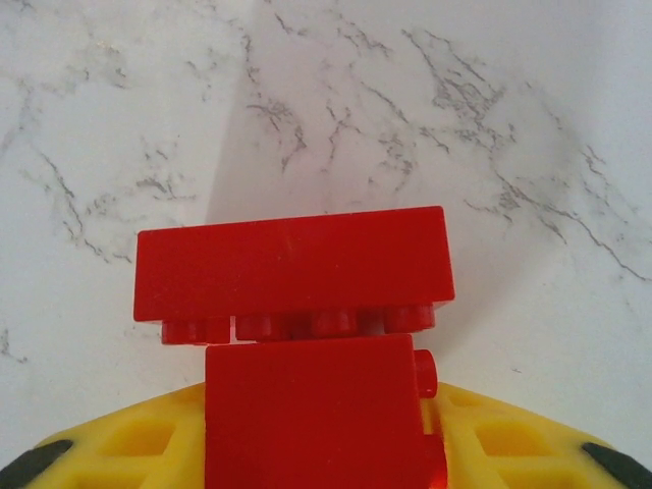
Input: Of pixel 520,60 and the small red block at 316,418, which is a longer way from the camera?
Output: pixel 520,60
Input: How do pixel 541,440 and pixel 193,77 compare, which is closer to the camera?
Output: pixel 541,440
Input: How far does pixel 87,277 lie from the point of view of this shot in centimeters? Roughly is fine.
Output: around 12 cm
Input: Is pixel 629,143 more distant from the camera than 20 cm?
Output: no
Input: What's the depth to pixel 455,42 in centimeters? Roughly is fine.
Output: around 13 cm
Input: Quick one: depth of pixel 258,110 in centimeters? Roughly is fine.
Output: around 13 cm
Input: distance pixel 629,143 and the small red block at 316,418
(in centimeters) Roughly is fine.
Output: around 11 cm
